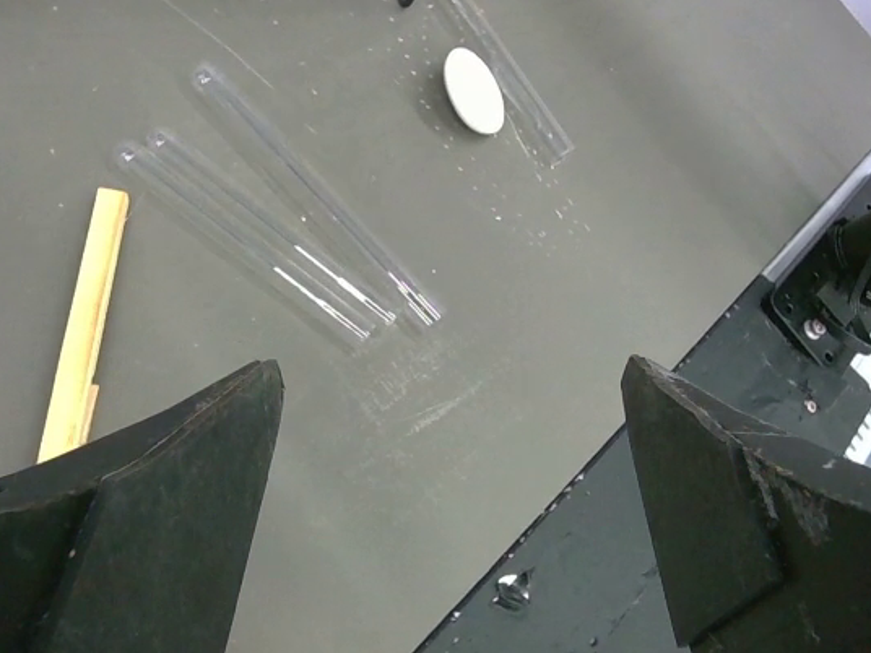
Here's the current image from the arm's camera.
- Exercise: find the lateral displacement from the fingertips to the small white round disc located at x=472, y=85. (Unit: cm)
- right 1.2 centimetres
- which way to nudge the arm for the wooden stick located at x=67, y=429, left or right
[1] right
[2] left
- [2] left
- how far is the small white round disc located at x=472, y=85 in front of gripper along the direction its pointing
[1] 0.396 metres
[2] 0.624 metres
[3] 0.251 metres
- [3] 0.251 metres
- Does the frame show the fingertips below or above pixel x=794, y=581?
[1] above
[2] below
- [1] above
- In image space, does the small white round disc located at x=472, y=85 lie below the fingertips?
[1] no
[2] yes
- [1] no
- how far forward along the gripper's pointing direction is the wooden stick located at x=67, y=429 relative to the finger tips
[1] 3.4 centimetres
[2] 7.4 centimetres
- [1] 3.4 centimetres
